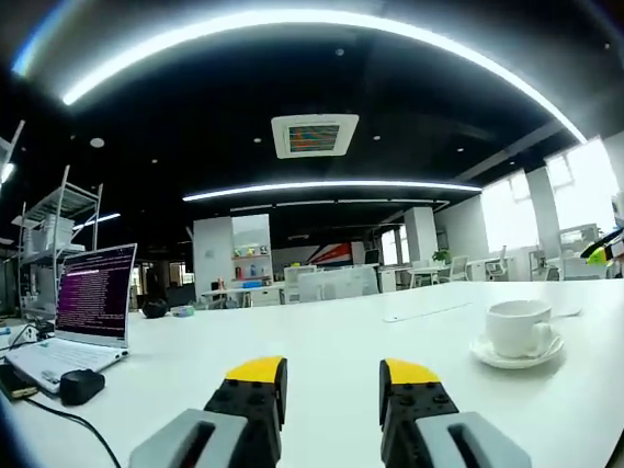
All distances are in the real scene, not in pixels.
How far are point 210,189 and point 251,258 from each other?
4.907 ft

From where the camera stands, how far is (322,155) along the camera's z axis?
3061 millimetres

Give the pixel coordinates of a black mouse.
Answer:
(81, 386)

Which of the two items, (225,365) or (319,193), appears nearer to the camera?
(225,365)

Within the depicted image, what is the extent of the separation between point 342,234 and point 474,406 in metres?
5.581

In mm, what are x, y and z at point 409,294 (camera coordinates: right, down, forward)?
(455, 277, 988)

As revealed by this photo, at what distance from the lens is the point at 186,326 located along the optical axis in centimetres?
68.4

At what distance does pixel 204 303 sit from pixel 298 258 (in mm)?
2562

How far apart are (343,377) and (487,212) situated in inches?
240.52

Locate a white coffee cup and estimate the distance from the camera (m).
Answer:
(515, 324), 0.171 m

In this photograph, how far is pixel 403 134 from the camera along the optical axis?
2783mm

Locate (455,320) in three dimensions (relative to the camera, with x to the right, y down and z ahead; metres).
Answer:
(0.333, 0.196, 0.436)

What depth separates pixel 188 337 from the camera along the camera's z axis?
20.89 inches

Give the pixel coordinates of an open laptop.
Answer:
[92,298]

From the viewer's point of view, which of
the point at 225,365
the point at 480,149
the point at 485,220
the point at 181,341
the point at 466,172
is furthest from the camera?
the point at 485,220

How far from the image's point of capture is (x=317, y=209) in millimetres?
5688

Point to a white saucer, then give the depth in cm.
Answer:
(483,354), 22.3 cm

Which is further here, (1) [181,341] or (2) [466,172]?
(2) [466,172]

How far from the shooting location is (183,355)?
0.377 m

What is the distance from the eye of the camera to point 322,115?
2193mm

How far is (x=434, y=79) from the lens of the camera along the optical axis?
1737mm
